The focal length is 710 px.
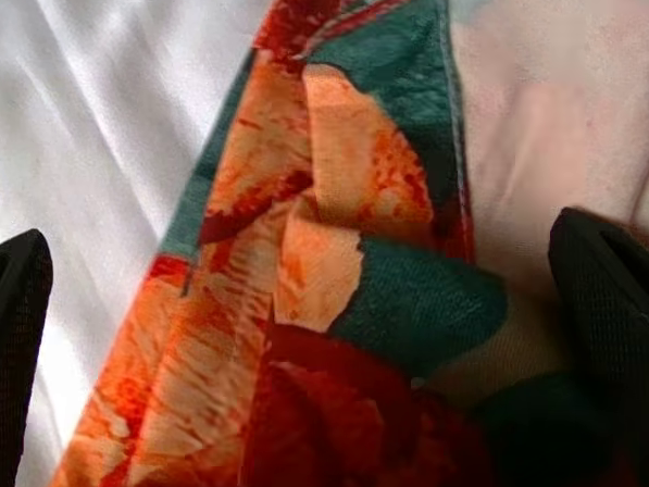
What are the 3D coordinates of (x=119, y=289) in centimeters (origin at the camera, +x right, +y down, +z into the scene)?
(-5.0, 1.1, 16.7)

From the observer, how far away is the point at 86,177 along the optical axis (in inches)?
6.90

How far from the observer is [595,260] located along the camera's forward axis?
92 millimetres

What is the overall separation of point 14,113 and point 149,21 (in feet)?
0.145

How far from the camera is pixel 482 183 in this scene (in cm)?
10.8

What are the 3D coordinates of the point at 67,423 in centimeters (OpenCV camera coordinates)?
(-6.1, 4.3, 15.9)

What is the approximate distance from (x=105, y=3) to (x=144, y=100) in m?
0.032

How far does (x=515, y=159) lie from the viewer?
10.7 cm

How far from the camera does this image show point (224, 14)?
0.632ft

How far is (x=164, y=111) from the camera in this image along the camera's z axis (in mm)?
182

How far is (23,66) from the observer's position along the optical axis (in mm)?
184

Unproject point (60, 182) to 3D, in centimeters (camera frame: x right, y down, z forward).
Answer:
(-6.8, -1.6, 17.5)

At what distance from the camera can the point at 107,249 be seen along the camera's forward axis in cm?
17.0

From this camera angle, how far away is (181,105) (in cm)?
18.2
